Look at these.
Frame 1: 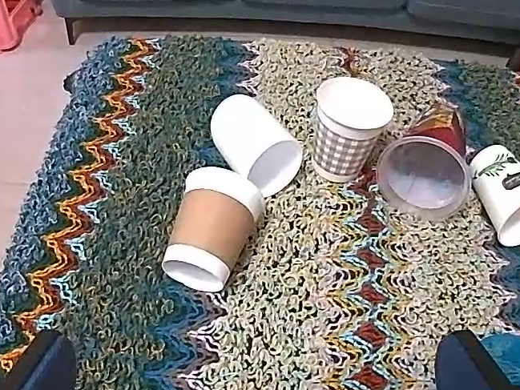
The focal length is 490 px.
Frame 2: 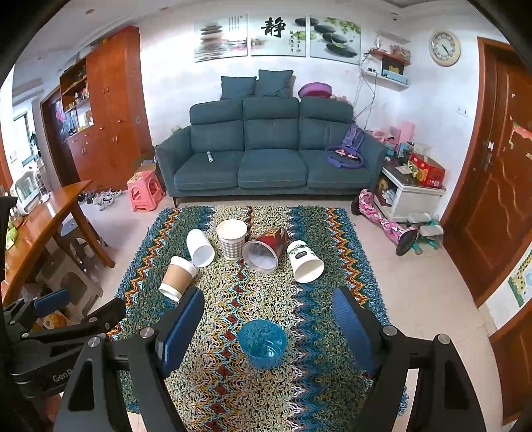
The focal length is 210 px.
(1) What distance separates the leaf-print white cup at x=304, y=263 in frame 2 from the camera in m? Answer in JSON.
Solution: {"result_m": 0.421}
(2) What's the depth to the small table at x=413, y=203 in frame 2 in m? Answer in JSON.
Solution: {"result_m": 1.464}
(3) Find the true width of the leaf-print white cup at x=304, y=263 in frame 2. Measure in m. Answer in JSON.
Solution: {"result_m": 0.062}
